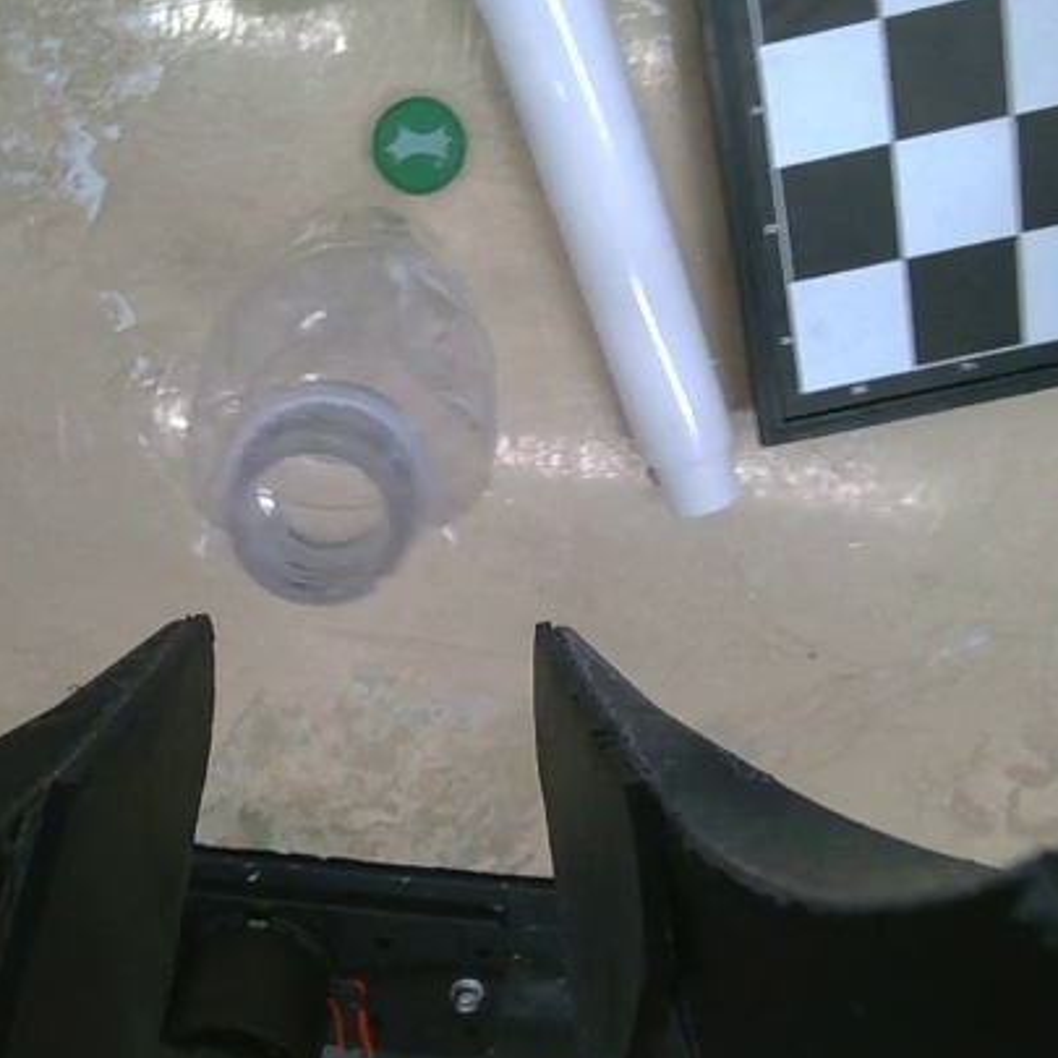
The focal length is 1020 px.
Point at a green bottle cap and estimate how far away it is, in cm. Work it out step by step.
Position in the image: (419, 131)
Opposite edges: (420, 97), (420, 194)
Size in the image = 194 - 97 = 97 px
Actual size ≈ 2.9 cm
Distance from the camera = focal length · actual size / size in the image = 1020 · 2.9 / 97 = 30.5 cm
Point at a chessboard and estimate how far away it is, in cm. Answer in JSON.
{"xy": [975, 32], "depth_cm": 29.4}
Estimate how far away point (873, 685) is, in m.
0.38
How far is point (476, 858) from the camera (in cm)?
40.7
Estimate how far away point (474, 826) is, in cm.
40.2
